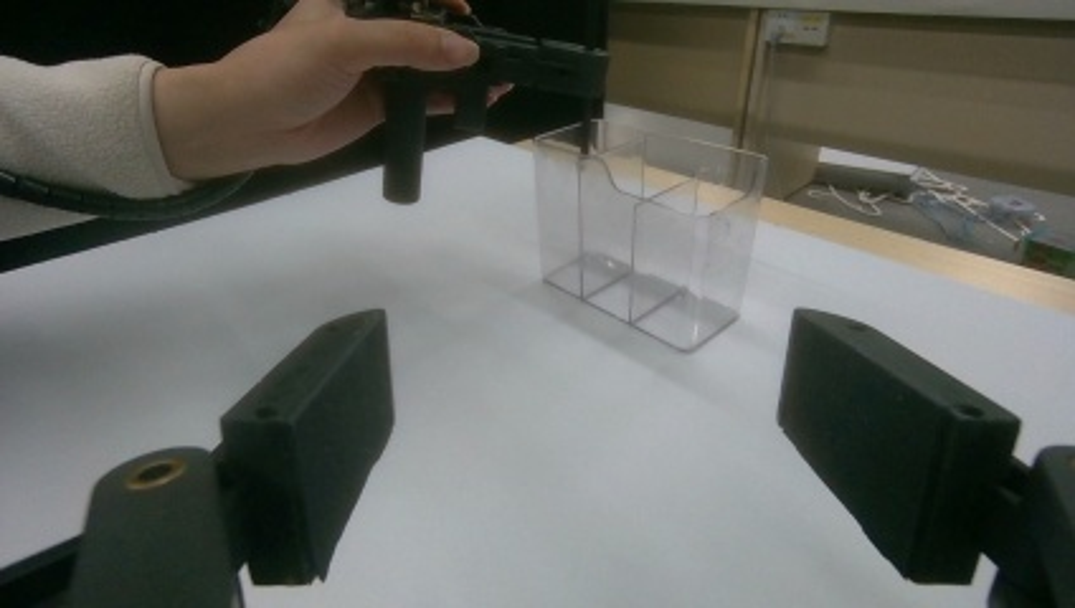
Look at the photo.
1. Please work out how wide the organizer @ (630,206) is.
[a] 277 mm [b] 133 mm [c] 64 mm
b
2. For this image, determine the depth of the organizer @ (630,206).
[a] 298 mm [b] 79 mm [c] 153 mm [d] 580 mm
a
